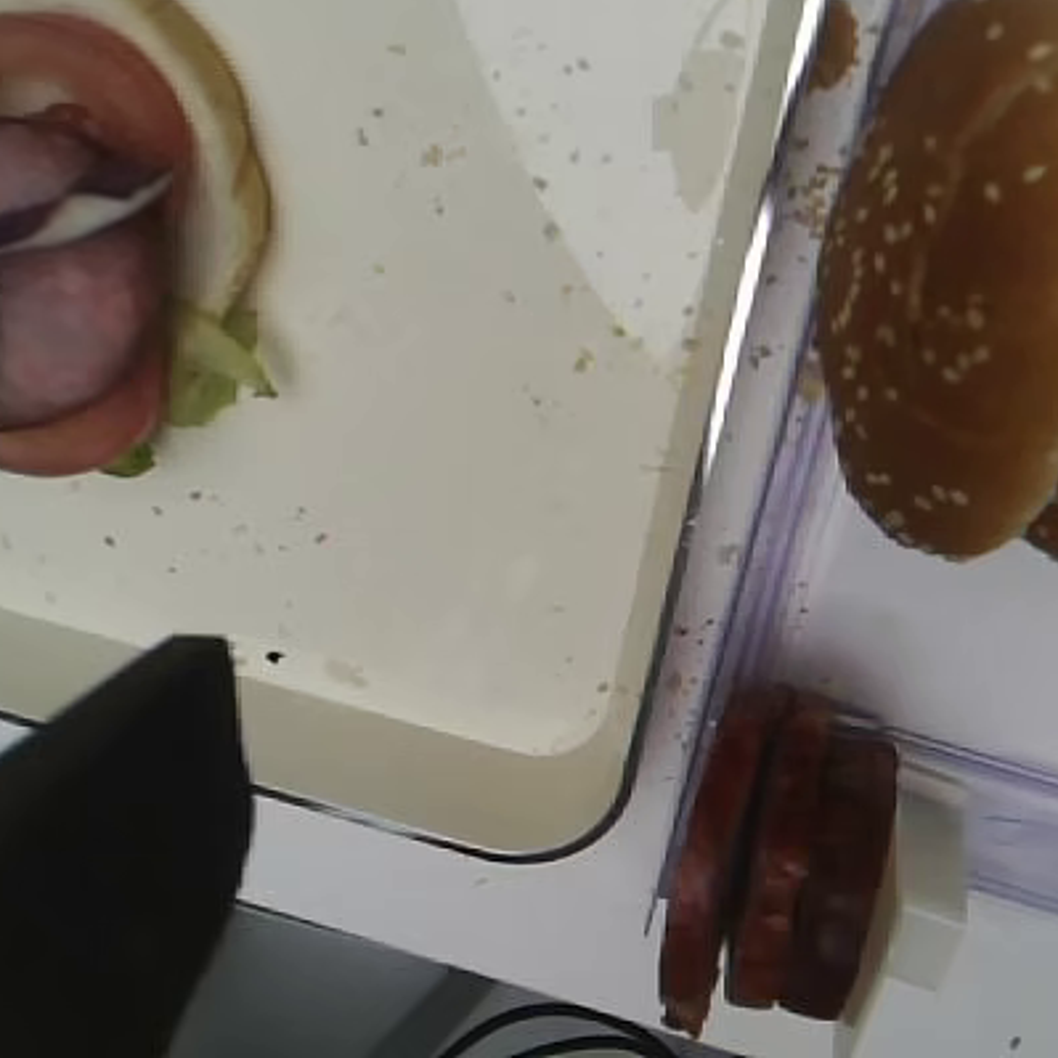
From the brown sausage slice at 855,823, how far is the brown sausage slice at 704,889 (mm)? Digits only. 30
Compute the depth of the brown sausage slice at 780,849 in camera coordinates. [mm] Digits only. 234
